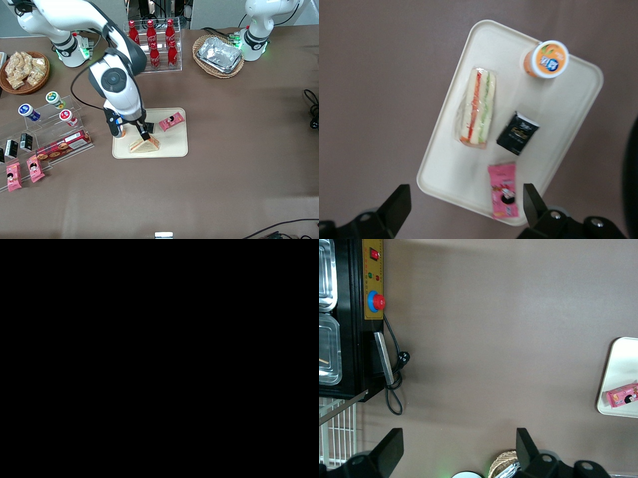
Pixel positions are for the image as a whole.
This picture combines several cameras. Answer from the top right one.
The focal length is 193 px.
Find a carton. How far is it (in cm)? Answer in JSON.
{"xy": [518, 133], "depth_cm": 36.6}
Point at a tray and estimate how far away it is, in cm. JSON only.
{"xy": [567, 125], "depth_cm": 38.7}
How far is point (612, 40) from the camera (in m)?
0.35
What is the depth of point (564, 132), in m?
0.39
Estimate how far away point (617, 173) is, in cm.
40.6
